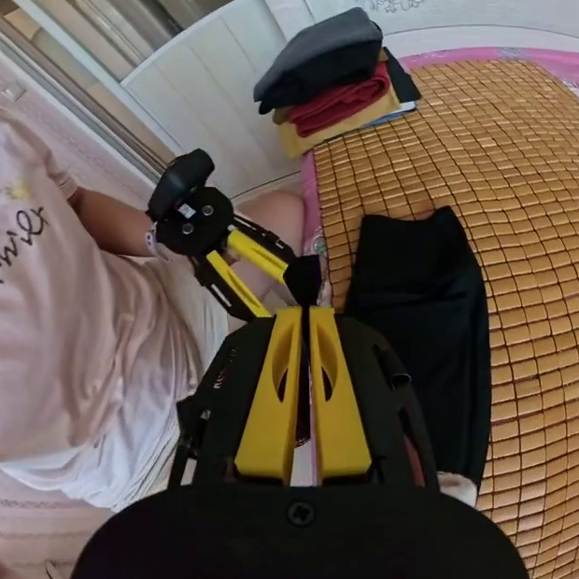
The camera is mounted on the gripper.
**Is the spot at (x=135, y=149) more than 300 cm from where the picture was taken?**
No

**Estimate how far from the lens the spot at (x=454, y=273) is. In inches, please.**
Around 13 in

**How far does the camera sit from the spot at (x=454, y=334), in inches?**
Around 12 in

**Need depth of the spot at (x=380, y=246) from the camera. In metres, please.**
Around 0.40 m

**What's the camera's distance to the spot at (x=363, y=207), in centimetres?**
Around 47 cm

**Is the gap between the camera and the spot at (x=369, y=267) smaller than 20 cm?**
No

